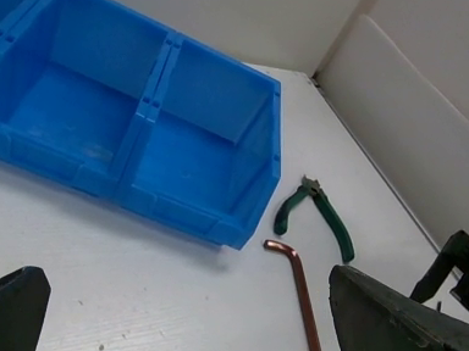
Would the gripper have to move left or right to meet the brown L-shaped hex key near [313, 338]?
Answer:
right
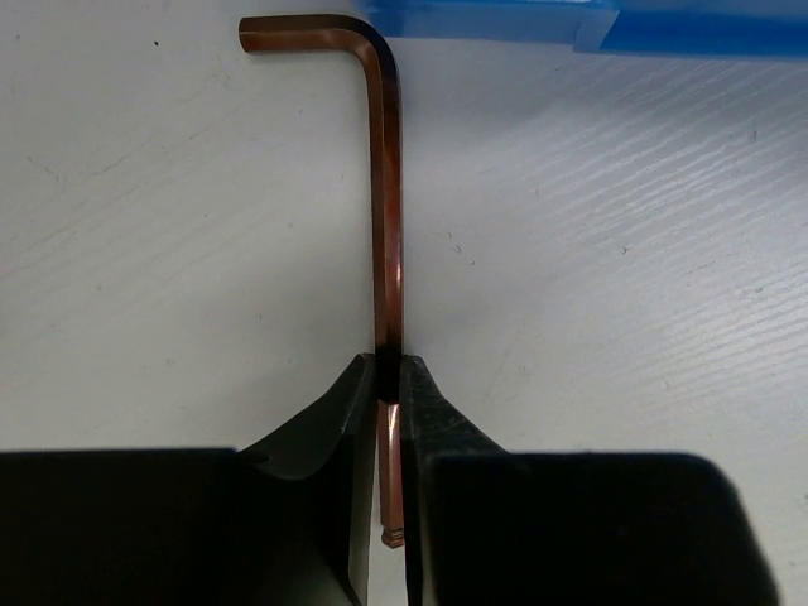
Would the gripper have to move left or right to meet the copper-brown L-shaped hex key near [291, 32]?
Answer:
left
